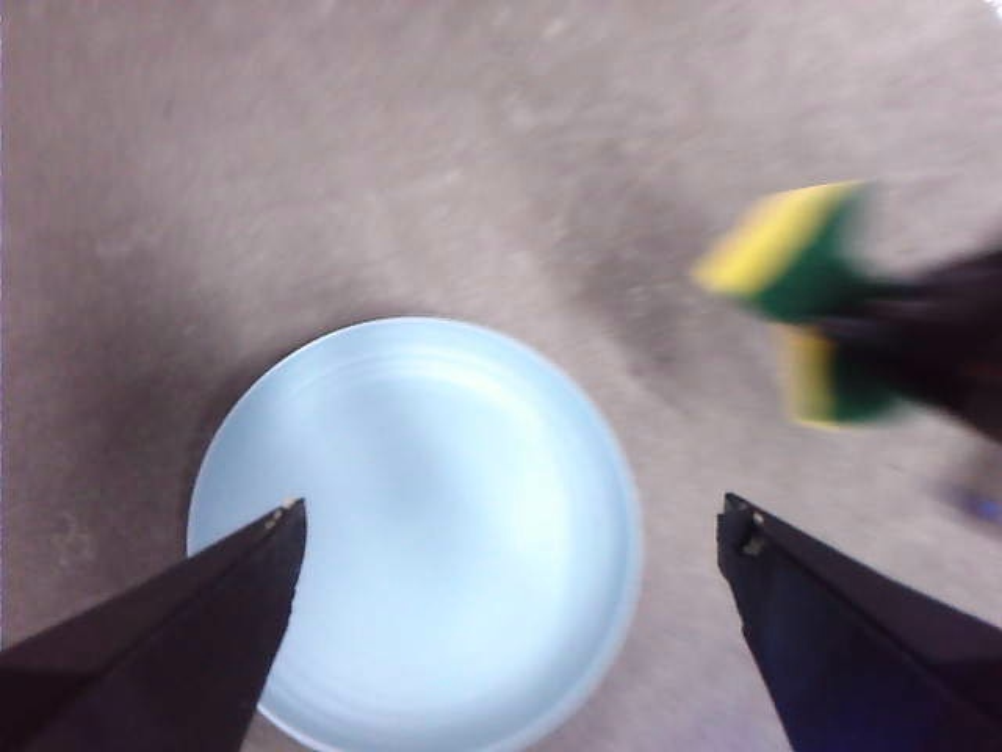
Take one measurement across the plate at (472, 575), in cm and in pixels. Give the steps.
True size ≈ 20.5 cm
Edges: (188, 535), (639, 535)
Size in pixels = 639 - 188 = 451 px
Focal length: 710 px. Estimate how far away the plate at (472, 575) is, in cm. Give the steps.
Distance from the camera = focal length · true size / size in pixels = 710 · 20.5 / 451 = 32.3 cm
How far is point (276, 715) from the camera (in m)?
0.278
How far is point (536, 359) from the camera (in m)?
0.369
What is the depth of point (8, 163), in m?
0.346
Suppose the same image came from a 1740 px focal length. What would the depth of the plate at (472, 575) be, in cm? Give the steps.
Distance from the camera = focal length · true size / size in pixels = 1740 · 20.5 / 451 = 79.1 cm
